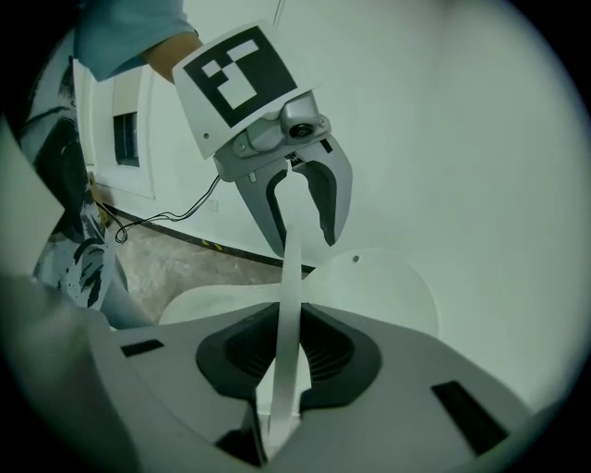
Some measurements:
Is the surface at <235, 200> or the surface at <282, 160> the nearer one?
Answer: The surface at <282, 160>
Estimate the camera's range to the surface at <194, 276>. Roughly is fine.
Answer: 87 cm
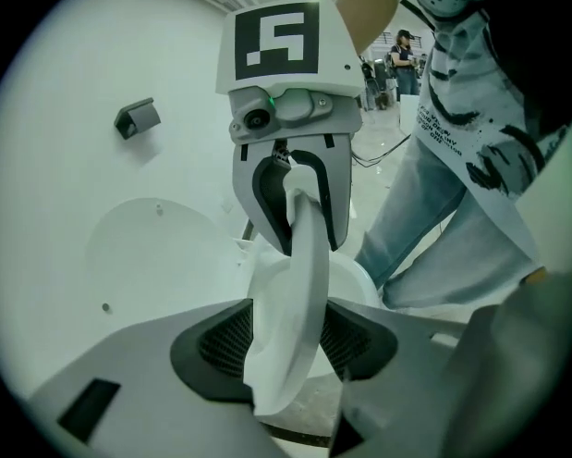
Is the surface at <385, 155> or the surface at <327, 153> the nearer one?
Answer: The surface at <327, 153>
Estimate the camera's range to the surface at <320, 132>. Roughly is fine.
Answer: 10 cm
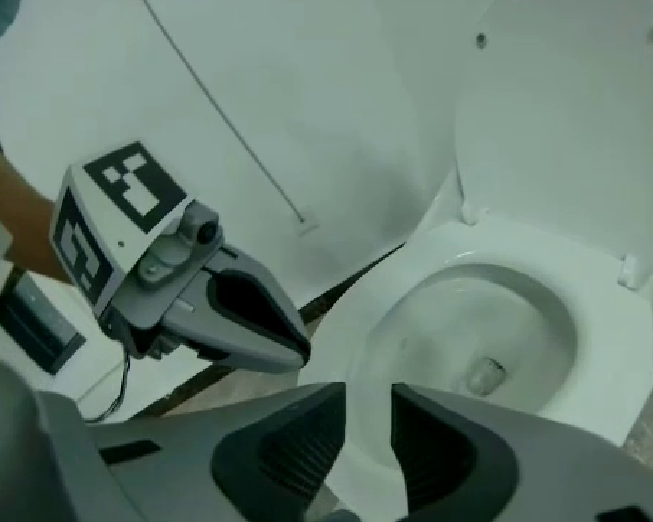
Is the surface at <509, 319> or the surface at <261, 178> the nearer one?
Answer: The surface at <509, 319>
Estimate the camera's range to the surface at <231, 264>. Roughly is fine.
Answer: 17 cm
